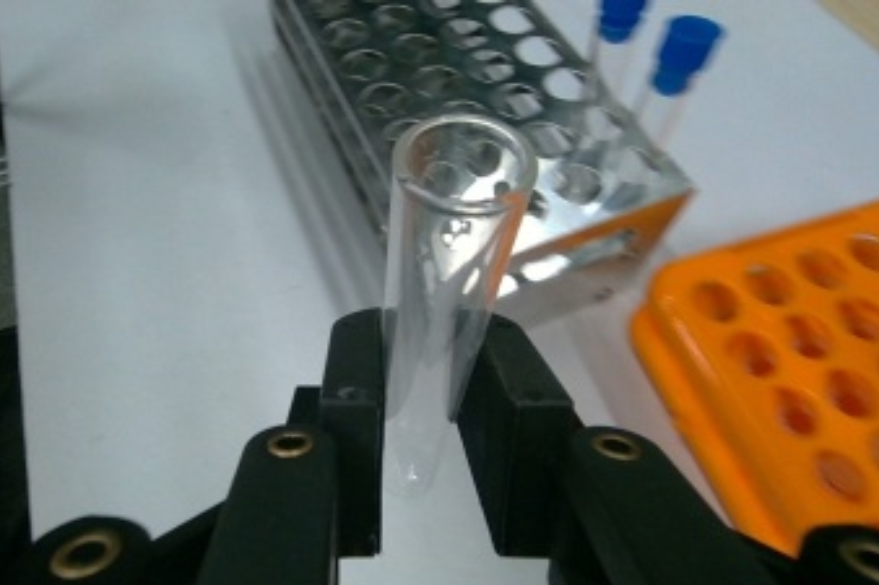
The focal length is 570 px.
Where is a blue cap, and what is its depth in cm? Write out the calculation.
Position in the image: (687, 48)
Edges: (663, 44), (704, 67)
Size in pixels = √((704 - 663)² + (67 - 44)²) = 47 px
Physical size ≈ 1.4 cm
Depth = focal length · physical size / size in pixels = 570 · 1.4 / 47 = 17.0 cm
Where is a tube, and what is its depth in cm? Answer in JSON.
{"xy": [466, 159], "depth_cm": 7.5}
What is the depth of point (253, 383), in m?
0.25
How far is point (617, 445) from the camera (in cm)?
6.9
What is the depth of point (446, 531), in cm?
22.0
